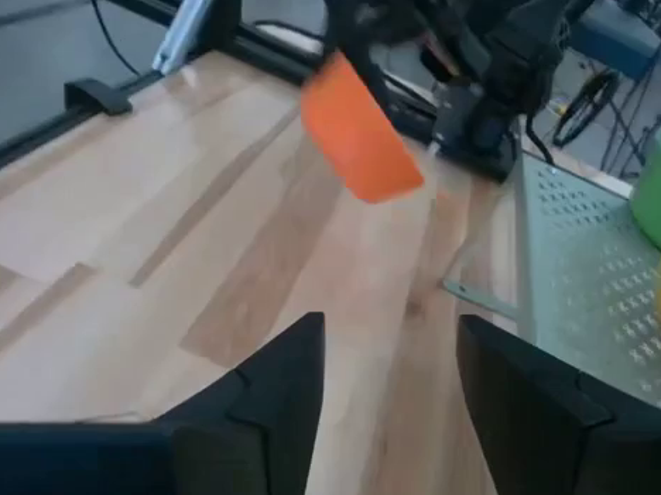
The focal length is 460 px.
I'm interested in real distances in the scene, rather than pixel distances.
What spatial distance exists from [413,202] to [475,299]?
13.3cm

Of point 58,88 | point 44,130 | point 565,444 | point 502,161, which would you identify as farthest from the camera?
point 502,161

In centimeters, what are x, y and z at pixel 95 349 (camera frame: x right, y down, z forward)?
(-13.7, 5.9, 26.9)

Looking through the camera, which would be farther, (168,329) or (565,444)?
(168,329)

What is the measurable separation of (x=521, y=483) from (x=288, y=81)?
59.5 cm

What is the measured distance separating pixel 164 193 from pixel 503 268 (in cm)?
32.3

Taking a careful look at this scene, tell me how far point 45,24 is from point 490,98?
2.365 m

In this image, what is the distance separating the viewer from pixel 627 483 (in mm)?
49

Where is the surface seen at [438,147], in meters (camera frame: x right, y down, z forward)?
(0.139, -0.129, 0.583)

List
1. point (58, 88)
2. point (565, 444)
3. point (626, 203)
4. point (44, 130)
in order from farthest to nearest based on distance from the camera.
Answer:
point (58, 88) > point (44, 130) > point (626, 203) > point (565, 444)

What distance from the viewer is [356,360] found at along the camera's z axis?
318 millimetres

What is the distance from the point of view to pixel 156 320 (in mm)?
293

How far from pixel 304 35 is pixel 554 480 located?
2.463 ft

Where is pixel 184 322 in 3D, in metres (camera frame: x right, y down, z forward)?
(-0.095, 0.049, 0.298)

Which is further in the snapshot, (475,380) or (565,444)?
(475,380)

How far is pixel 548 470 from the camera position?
0.065 m

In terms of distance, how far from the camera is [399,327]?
1.152 feet

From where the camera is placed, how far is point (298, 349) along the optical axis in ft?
0.272

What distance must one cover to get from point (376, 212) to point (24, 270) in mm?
290

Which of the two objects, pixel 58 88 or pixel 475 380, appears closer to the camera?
pixel 475 380

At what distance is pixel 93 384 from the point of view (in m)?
0.255

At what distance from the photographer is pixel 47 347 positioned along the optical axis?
0.855 feet

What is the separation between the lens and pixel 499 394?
81mm
